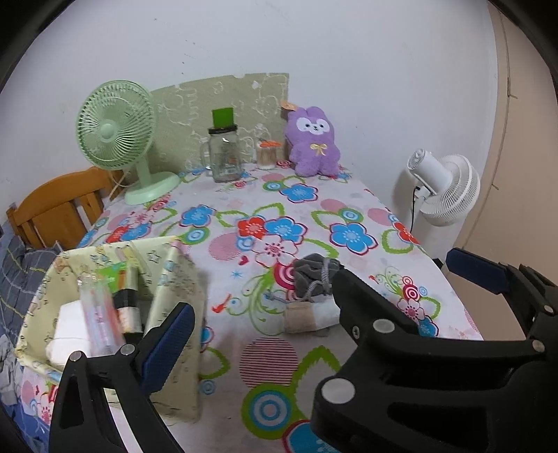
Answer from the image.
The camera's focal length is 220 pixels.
How far away from the viewer does the spot at (x=193, y=128) sit? [millimeters] No need to be exact. Just the number.
533
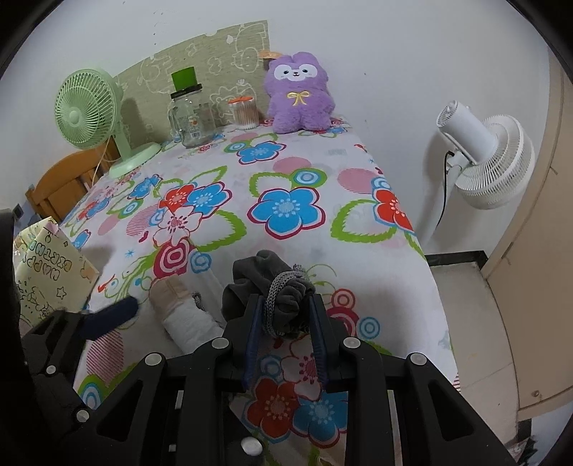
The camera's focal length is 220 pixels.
How far away from the viewer does the spot at (x=144, y=84) sit? [millimeters] No need to be exact. Just the number.
406
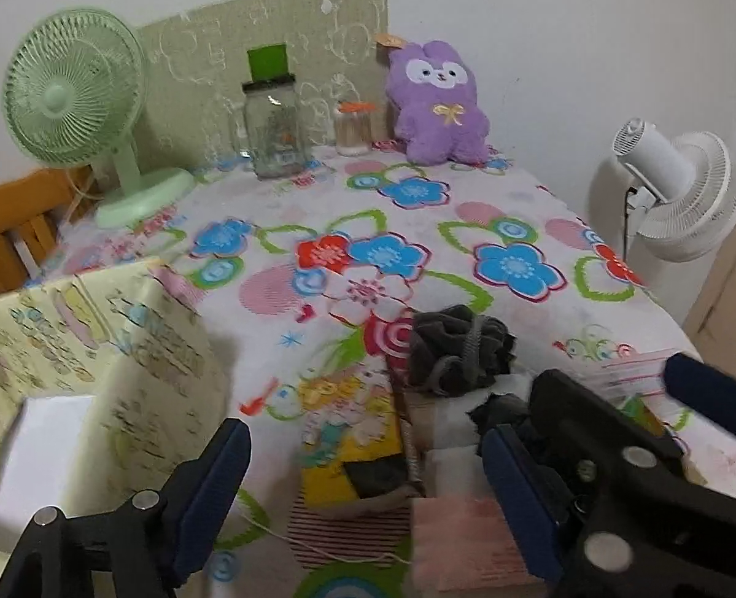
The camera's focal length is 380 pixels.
How far away from the viewer does the spot at (x=328, y=344) sit? [millimeters] No need to be exact. Just the number.
246
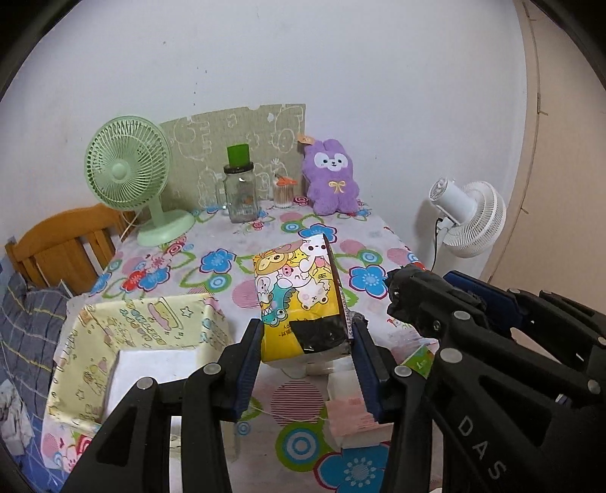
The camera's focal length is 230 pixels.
How far away from the viewer does the spot at (x=314, y=170) sit? [millimeters] No need to be exact. Just the number.
562
